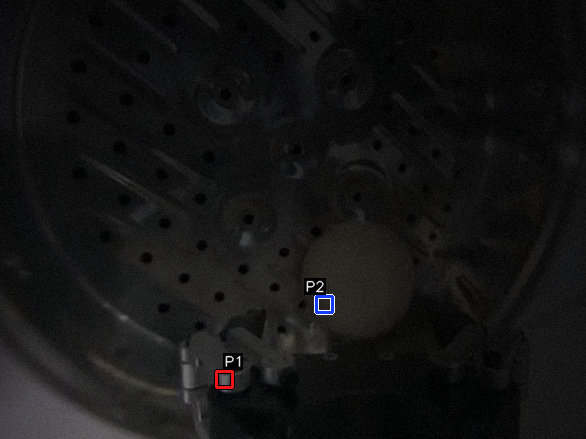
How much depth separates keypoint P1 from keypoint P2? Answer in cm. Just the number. 9.3
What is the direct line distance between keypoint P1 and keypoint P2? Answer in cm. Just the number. 10.2
